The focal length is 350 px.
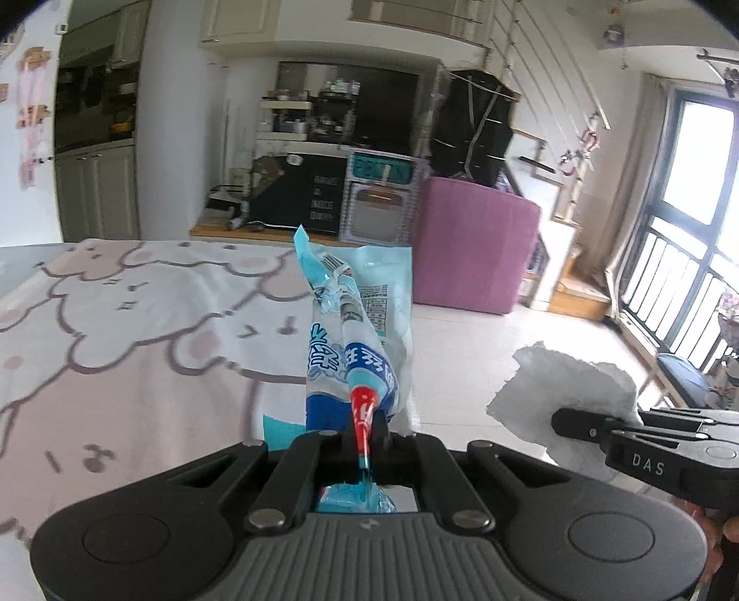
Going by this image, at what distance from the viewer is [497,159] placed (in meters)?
1.682

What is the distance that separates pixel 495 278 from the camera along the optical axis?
1.940 meters

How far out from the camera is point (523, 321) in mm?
2095

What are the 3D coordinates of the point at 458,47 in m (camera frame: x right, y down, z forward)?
(0.489, -1.530, 1.352)

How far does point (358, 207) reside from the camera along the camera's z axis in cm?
192.6

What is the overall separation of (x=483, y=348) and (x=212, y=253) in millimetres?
1516

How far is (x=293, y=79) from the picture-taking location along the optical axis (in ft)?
5.911

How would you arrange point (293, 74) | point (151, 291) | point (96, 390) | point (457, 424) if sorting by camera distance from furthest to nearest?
1. point (293, 74)
2. point (457, 424)
3. point (151, 291)
4. point (96, 390)

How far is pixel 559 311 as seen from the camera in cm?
225.8

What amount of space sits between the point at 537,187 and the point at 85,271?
7.151 ft

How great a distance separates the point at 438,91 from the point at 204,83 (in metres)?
1.426

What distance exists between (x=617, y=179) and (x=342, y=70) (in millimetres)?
2218

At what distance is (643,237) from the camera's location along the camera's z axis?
1.989 metres

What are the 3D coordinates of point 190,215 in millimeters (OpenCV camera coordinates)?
(-1164, -748, 1958)

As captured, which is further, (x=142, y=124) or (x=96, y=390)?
(x=142, y=124)

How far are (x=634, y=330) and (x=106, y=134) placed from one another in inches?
161.27

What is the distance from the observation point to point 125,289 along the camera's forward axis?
44.5 centimetres

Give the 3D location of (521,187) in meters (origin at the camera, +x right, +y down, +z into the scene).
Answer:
(0.917, -0.857, 1.806)

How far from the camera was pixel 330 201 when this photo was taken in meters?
1.965

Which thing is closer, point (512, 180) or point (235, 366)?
point (235, 366)

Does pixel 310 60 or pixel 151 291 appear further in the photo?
pixel 310 60

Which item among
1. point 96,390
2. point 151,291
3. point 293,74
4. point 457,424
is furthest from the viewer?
point 293,74

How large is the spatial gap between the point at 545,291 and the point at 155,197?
270.8 centimetres
